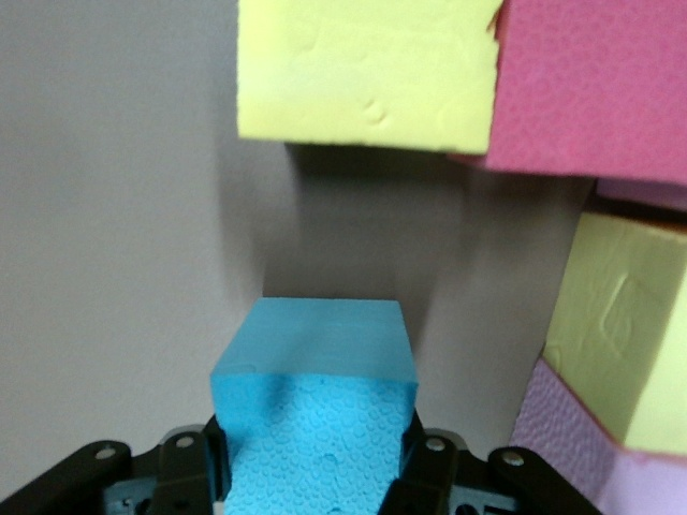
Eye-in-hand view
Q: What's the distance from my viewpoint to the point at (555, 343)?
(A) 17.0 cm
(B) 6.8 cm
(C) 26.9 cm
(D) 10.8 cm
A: (A)
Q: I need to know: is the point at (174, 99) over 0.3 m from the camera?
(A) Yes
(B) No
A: (B)
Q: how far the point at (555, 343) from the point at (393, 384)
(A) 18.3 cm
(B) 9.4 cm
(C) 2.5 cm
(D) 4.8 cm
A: (B)
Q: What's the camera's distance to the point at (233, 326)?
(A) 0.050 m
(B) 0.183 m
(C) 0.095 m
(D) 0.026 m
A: (B)
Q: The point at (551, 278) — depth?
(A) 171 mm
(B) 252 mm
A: (A)
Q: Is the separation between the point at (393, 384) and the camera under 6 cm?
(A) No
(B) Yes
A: (A)
